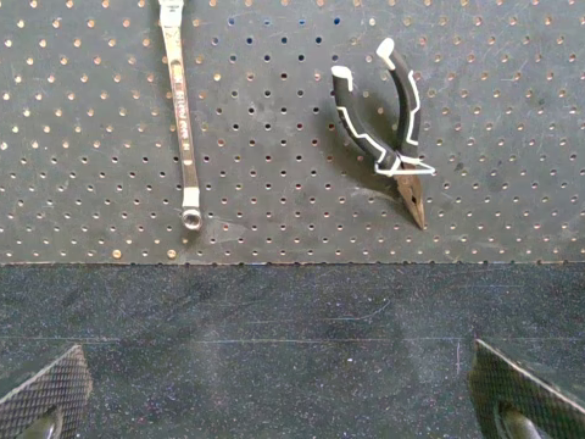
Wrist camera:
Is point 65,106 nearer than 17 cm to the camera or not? No
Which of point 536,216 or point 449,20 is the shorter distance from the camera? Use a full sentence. In the depth comparison of point 536,216 and point 449,20, the closer one is point 449,20.
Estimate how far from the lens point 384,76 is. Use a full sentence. The distance from the camera to point 384,76 is 30.9 cm.
